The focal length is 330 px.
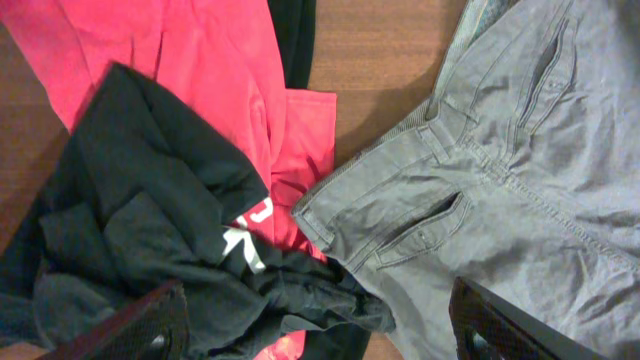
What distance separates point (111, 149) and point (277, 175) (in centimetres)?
15.7

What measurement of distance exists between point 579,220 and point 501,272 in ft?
0.358

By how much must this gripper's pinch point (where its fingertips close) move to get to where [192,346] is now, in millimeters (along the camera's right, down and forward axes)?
(-101, 98, 160)

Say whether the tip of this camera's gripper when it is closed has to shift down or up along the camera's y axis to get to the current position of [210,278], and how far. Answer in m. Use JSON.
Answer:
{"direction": "down", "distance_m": 0.050}

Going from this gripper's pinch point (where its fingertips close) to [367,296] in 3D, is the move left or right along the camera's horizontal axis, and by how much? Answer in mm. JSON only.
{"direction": "right", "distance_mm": 48}

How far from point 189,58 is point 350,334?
13.36 inches

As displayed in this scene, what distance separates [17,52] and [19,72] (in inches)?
0.87

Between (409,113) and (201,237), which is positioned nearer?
(201,237)

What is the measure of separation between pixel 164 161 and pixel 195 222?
0.212 feet

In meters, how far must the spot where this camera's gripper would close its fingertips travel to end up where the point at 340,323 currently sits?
0.282

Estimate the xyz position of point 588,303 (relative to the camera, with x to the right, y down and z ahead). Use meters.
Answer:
(0.304, 0.140, 0.365)

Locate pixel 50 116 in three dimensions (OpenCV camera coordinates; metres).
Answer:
(-0.298, -0.071, 0.353)

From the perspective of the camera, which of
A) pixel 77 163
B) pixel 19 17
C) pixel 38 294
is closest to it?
pixel 38 294

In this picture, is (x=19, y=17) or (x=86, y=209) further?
(x=19, y=17)

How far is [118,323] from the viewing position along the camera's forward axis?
67mm

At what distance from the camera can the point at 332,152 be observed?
35.6cm

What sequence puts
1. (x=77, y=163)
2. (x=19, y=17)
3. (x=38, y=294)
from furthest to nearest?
(x=19, y=17)
(x=77, y=163)
(x=38, y=294)

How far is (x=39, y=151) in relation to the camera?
353 millimetres

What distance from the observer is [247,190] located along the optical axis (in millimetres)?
309

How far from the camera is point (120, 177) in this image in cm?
29.0

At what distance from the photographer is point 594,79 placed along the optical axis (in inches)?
14.47

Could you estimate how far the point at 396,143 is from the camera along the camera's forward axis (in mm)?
346

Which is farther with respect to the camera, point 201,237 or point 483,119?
point 483,119

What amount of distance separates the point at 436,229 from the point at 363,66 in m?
0.197

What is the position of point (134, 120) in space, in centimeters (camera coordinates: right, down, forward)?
(-18.1, -5.8, 31.2)

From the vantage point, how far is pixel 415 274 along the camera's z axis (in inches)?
13.21

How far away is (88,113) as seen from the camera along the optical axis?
0.324 m
